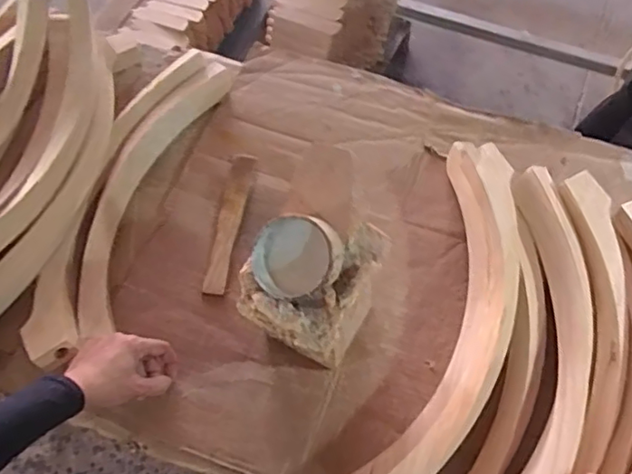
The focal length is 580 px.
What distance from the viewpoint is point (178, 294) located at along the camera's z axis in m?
0.784

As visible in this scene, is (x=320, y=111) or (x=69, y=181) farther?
(x=320, y=111)

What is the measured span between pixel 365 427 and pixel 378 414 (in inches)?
0.84

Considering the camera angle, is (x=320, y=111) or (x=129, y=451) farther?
(x=129, y=451)

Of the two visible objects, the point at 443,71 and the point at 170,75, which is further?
the point at 443,71

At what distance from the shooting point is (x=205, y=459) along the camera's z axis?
26.48 inches

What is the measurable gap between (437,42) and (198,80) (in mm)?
1363

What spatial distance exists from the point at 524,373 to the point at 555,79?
4.924 ft

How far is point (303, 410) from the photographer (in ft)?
2.282

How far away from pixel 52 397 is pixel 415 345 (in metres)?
0.417

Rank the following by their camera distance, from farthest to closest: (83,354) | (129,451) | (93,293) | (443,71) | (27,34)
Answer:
1. (443,71)
2. (129,451)
3. (27,34)
4. (93,293)
5. (83,354)

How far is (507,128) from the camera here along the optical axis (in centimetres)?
86.1

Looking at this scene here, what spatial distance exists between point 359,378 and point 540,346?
0.716 ft

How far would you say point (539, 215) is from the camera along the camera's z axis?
741mm

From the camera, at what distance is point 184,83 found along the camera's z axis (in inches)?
35.26

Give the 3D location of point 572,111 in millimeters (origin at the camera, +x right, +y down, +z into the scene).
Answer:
(799, -389, 1791)

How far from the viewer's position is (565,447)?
1.924 ft

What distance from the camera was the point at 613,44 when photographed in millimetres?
2026

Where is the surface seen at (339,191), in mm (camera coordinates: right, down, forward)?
(25, -47, 605)

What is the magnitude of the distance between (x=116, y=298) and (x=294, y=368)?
10.05 inches

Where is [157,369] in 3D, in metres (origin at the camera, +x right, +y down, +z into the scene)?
(-0.195, 0.163, 0.716)

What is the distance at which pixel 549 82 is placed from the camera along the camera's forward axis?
74.52 inches

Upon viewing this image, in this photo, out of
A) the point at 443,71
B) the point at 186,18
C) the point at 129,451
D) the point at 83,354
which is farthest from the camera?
the point at 443,71
